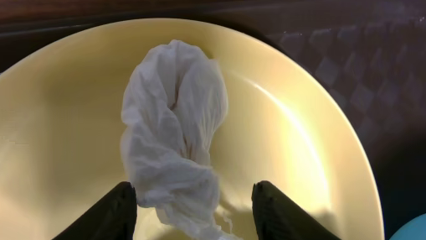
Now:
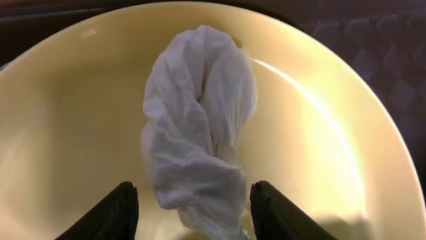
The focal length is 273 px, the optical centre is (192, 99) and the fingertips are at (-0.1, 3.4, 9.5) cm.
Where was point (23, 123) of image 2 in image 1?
[19, 123]
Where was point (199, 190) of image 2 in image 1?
[174, 190]
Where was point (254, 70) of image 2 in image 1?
[224, 78]
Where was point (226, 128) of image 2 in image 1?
[197, 133]
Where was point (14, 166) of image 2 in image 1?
[9, 160]
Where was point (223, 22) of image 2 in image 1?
[197, 35]
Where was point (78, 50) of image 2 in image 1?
[62, 64]
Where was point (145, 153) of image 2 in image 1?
[124, 156]
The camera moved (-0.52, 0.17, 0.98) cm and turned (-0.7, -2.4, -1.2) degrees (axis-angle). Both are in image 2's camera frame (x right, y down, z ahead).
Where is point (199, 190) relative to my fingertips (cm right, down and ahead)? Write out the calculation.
Match in image 1: (174, 190)
Lens distortion: small
With the camera's turn undone = (174, 190) rotated by (0.7, 2.4, 1.2) degrees = (184, 186)
Disparity in x = 184 − 199 = -15 px
Pixels from centre = 184 − 192 = -8 px
Depth = (focal length × move right − pixels from centre × move ahead) ÷ disparity = (273 × (-0.52) − (-8) × 0.98) ÷ (-15) = (-141.96 − (-7.84)) ÷ (-15) = -134.12 ÷ (-15) = 8.9 cm
Right of the camera = (x − centre x) × depth ÷ focal length = (199 − 192) × 8.9 ÷ 273 = 0.2 cm
Down from the camera = (y − centre y) × depth ÷ focal length = (190 − 99) × 8.9 ÷ 273 = 3.0 cm
From the fingertips = (right, down, depth) − fingertips = (0.2, 3.0, 8.9) − (-0.1, 3.4, 9.5) = (0.3, -0.4, -0.6) cm
If I closed now, would that point be between the fingertips? yes
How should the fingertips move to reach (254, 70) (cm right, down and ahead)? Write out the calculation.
Match in image 1: (224, 78)
Lens distortion: small
With the camera's turn undone = (224, 78) rotated by (0.7, 2.4, 1.2) degrees = (236, 75)
Disparity in x = 236 − 254 = -18 px
Pixels from centre = 236 − 192 = 44 px
Depth = (focal length × move right − pixels from centre × move ahead) ÷ disparity = (273 × (-0.52) − 44 × 0.98) ÷ (-18) = (-141.96 − 43.12) ÷ (-18) = -185.08 ÷ (-18) = 10.3 cm
Right of the camera = (x − centre x) × depth ÷ focal length = (254 − 192) × 10.3 ÷ 273 = 2.3 cm
Down from the camera = (y − centre y) × depth ÷ focal length = (70 − 99) × 10.3 ÷ 273 = -1.1 cm
From the fingertips = (right, down, depth) − fingertips = (2.3, -1.1, 10.3) − (-0.1, 3.4, 9.5) = (2.4, -4.5, 0.8) cm
If I closed now, would that point be between the fingertips? no
